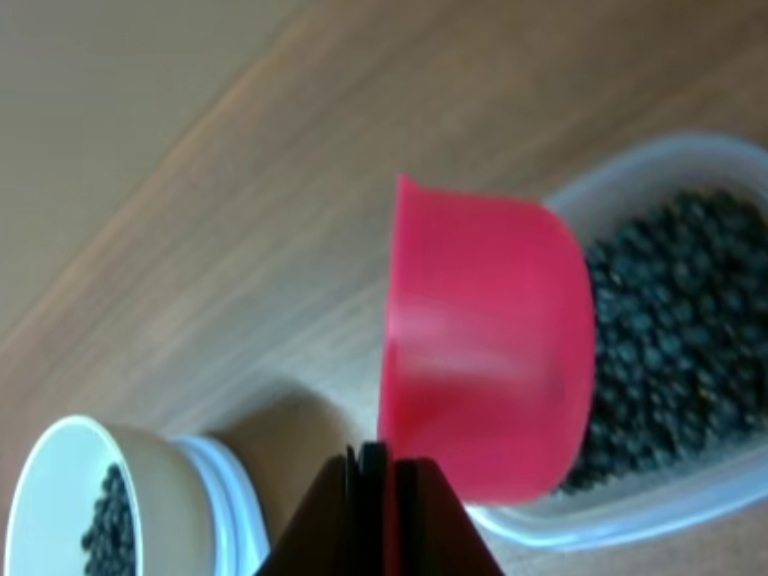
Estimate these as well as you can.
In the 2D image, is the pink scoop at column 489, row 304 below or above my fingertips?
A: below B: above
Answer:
B
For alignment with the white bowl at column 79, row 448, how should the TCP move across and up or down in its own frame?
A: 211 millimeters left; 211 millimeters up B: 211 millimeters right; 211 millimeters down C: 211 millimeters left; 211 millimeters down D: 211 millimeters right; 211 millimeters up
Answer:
C
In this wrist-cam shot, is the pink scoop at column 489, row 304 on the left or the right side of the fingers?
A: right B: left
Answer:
A
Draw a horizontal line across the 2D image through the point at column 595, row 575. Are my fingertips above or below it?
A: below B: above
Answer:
B
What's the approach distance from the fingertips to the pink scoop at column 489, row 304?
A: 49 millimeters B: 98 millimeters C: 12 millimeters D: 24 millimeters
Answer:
A
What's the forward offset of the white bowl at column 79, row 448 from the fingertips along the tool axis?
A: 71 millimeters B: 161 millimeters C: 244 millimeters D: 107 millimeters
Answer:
C
